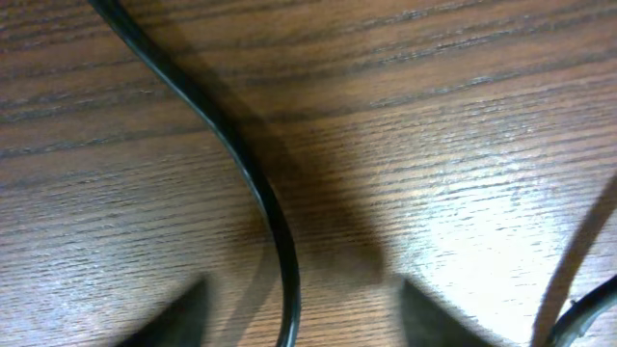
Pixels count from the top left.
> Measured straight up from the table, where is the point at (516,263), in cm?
Approximately 0.0 centimeters
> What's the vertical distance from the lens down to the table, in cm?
Approximately 9.1 centimeters
